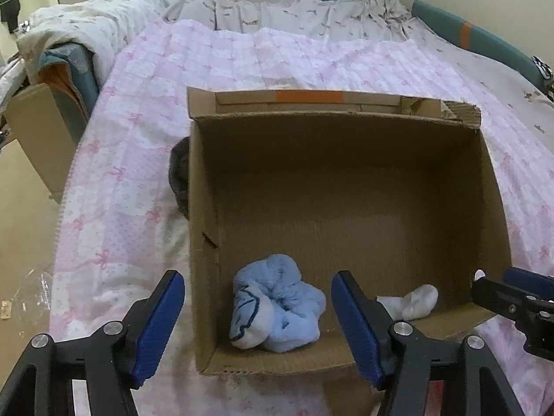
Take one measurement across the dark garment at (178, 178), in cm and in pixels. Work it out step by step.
Real size ≈ 8.2 cm
Edges: (178, 209), (179, 141)
Size in pixels = √((179 − 178)² + (209 − 141)²) = 68 px
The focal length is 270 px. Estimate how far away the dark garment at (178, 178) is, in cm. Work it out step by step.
Depth = focal length × real size ÷ size in pixels = 270 × 8.2 ÷ 68 = 32.6 cm
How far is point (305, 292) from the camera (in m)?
0.225
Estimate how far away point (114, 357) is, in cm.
6.2
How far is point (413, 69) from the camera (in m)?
0.626
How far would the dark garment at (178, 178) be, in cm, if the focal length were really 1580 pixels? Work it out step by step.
Depth = focal length × real size ÷ size in pixels = 1580 × 8.2 ÷ 68 = 190.5 cm
